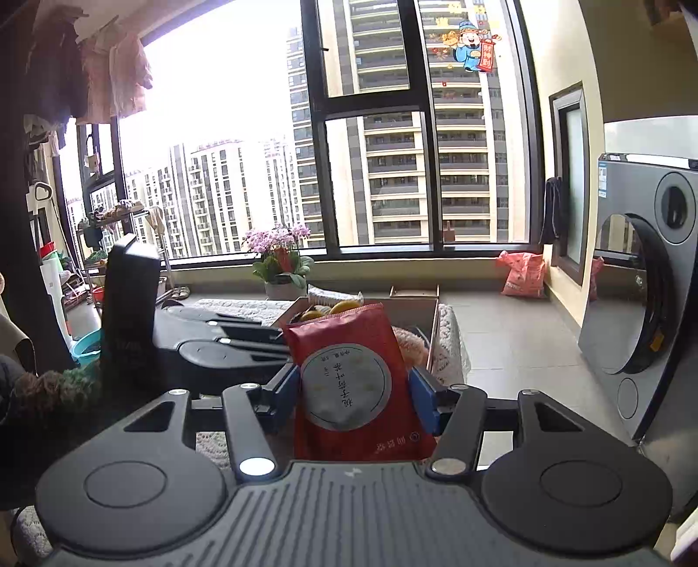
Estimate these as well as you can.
* **range offset the orange bag at (523, 274) behind the red tissue pack at (353, 374) (metres):** 1.58
* **range offset the spot at pixel (502, 121) behind the spot at pixel (550, 126) (metres):** 0.24
* **range offset the spot at pixel (426, 199) behind the spot at pixel (575, 227) (metres):** 0.59
* **range offset the spot at pixel (519, 215) behind the spot at pixel (339, 380) (metres):** 1.71
* **the flower pot at (281, 266) depth (metres):** 1.89
* **Euclidean distance the flower pot at (281, 266) to the orange bag at (523, 274) (metres):** 1.43
